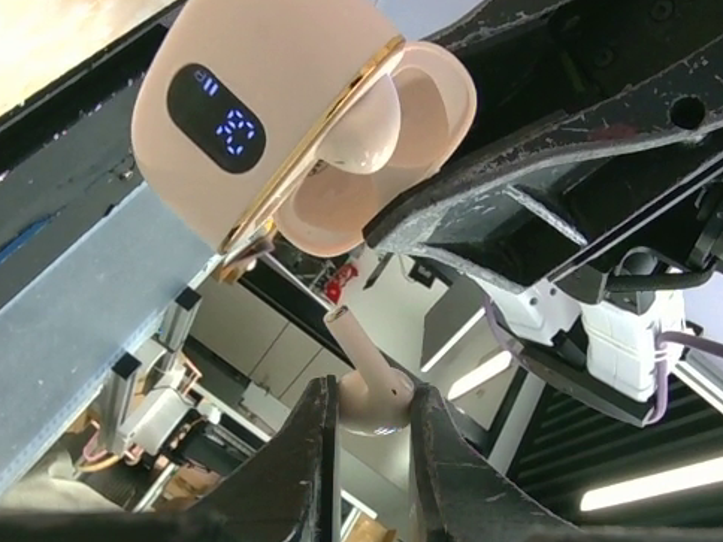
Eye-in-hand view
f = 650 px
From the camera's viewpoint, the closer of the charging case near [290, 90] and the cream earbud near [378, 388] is the charging case.
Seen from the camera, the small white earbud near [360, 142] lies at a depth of 11 cm.
